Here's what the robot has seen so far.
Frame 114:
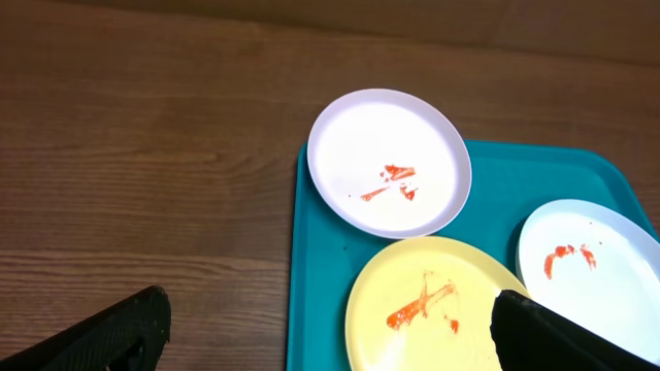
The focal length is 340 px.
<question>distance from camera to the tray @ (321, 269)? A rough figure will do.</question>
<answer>It's about 13in away.</answer>
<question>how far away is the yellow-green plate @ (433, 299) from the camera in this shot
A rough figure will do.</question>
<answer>13in, roughly.</answer>
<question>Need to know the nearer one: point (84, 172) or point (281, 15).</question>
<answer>It's point (84, 172).</answer>
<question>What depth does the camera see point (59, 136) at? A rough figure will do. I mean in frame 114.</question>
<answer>15in, roughly.</answer>
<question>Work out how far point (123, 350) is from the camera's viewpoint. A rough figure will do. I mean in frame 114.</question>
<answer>It's 3in away.</answer>
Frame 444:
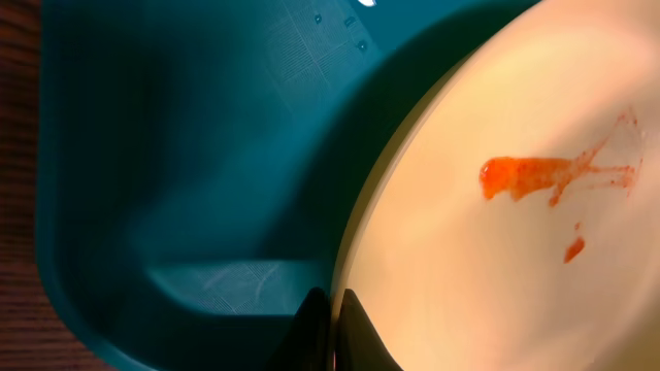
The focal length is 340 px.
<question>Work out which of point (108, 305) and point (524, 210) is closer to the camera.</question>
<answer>Point (108, 305), by the look of it.</answer>
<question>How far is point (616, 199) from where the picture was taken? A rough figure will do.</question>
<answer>That's 5in.</answer>
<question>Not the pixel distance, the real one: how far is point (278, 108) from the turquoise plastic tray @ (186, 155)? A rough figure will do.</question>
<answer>Approximately 1in.</answer>
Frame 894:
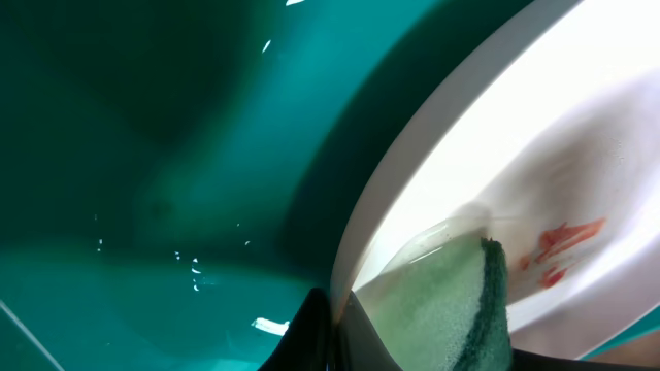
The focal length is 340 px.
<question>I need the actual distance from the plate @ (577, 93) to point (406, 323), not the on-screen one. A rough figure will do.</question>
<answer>Straight line: 4in.</answer>
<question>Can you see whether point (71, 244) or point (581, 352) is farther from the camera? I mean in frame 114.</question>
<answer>I think point (71, 244).</answer>
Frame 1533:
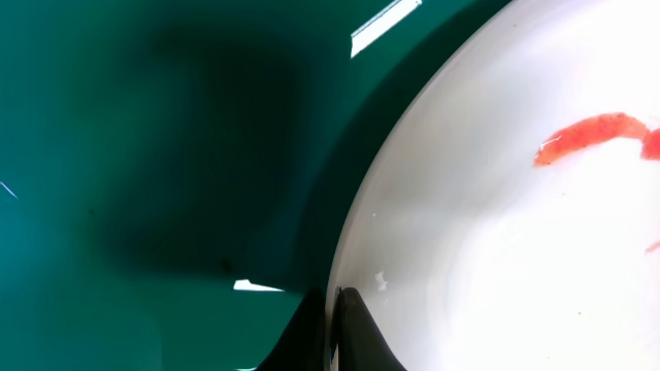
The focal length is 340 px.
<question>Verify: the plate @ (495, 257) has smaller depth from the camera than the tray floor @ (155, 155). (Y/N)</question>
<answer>N</answer>
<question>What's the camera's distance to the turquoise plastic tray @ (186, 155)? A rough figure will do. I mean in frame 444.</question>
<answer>Roughly 4in from the viewpoint.</answer>
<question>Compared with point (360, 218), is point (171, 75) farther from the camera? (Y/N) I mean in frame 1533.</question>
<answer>N</answer>
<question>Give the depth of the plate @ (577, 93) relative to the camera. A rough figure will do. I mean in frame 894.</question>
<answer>Approximately 4in.</answer>
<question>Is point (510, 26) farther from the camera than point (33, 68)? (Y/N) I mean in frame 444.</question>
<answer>Y</answer>
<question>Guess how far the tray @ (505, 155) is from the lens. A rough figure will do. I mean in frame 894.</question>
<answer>Around 4in.</answer>
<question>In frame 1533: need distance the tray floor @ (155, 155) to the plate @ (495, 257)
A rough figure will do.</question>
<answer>I'd say 5in.</answer>
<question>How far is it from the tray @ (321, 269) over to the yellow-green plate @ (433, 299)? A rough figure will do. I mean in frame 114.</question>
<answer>4in or so.</answer>
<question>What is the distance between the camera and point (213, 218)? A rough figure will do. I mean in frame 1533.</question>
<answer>It's 4in away.</answer>
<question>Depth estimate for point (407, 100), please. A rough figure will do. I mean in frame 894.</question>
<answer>About 3in from the camera.</answer>
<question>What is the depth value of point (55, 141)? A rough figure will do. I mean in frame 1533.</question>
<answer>Its depth is about 3in.</answer>
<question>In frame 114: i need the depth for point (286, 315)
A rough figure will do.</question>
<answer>The camera is 12in from point (286, 315).</answer>
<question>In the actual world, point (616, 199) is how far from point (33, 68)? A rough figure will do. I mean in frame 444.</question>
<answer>Just about 8in.</answer>
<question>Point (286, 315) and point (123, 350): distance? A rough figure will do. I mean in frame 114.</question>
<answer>Straight line: 10in.</answer>
